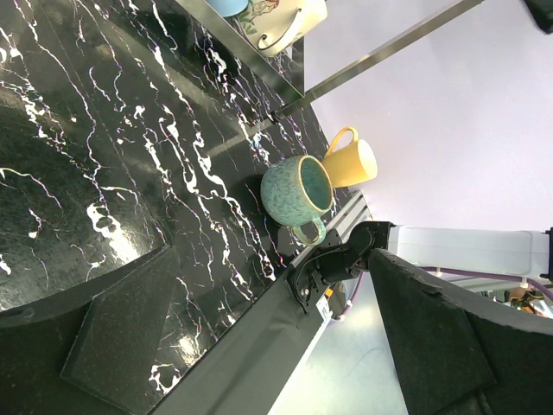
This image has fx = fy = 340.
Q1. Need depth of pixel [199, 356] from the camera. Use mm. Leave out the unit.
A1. 378

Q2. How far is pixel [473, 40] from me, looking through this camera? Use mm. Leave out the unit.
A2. 634

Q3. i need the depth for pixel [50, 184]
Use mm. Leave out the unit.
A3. 308

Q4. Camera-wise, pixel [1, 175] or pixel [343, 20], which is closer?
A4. pixel [1, 175]

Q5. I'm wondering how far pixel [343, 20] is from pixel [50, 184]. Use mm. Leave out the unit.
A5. 678

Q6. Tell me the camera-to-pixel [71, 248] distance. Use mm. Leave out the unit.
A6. 307

